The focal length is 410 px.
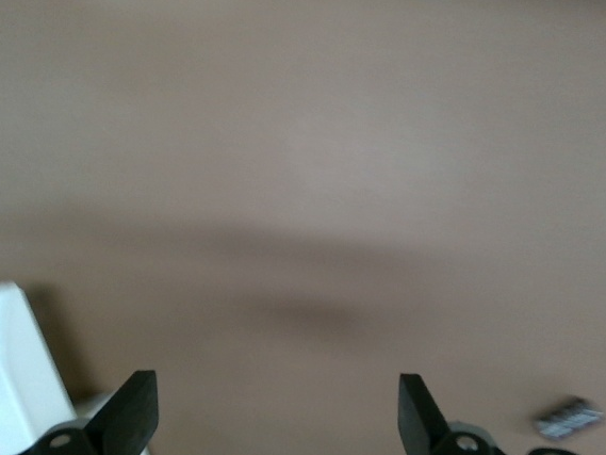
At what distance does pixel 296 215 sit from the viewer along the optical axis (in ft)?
1.637

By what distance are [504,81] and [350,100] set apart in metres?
0.175

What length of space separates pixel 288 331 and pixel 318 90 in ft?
0.967

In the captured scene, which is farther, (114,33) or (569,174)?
(114,33)

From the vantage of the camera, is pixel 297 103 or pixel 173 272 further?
pixel 173 272

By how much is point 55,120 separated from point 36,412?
13.44 inches

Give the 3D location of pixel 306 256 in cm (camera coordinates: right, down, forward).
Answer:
(0.4, 3.5, 50.2)

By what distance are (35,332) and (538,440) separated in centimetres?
61.5

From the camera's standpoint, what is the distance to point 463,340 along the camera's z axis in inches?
19.42

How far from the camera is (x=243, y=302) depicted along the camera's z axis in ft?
1.688

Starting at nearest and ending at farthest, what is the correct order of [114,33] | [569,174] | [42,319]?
[569,174], [114,33], [42,319]

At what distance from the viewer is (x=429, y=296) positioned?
492 millimetres

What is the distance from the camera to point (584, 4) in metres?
0.450

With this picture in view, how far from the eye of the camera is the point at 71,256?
0.530 meters

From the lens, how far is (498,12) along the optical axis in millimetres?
459

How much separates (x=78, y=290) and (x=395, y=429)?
17.46 inches

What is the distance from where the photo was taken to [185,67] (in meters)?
0.496

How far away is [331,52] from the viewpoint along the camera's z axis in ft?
1.572

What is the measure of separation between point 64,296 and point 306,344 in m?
0.320

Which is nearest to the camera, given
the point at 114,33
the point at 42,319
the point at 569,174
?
the point at 569,174

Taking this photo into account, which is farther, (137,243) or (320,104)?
(137,243)

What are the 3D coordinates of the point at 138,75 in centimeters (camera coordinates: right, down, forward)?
(-19.9, -18.5, 50.2)

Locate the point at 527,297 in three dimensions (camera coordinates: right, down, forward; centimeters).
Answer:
(26.7, 8.4, 48.2)
